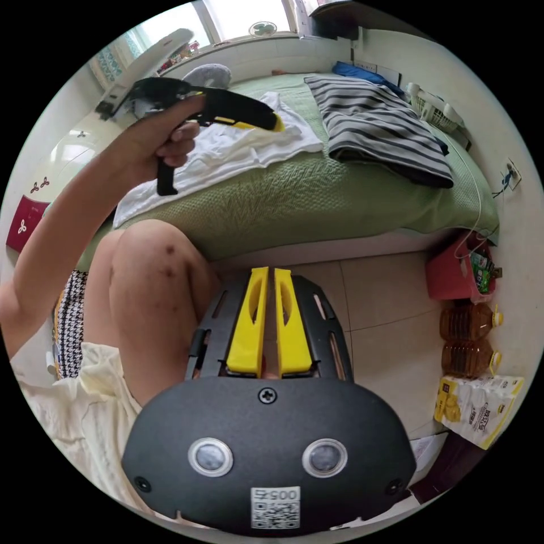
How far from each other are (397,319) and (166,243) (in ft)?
2.462

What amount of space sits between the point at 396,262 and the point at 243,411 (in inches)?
29.90

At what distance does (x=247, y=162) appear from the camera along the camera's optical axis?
22.1cm

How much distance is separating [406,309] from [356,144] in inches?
25.28

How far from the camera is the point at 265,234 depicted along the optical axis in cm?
26.8

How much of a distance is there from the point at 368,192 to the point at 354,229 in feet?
0.223

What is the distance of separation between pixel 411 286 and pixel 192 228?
0.796 meters

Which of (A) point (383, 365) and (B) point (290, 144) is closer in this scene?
(B) point (290, 144)

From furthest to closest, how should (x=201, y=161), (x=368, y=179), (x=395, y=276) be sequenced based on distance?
(x=395, y=276)
(x=201, y=161)
(x=368, y=179)

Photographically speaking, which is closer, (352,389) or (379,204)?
(352,389)

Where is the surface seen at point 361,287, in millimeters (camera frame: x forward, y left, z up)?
(564, -352, -52)

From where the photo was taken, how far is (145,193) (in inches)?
10.81

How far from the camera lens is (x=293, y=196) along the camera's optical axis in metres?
0.221

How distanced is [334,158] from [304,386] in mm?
245

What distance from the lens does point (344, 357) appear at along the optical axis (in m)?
0.061

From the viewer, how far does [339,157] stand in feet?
0.565

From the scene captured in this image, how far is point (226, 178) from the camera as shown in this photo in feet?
0.752

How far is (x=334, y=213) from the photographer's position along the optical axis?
226 millimetres

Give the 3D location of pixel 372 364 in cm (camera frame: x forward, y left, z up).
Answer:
(46.6, -37.9, -34.2)

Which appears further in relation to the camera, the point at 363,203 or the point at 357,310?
the point at 357,310

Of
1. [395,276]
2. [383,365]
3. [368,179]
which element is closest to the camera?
[368,179]

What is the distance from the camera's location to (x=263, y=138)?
0.739 feet

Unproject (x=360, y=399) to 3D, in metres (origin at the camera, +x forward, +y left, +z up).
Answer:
(0.040, -0.032, -0.045)
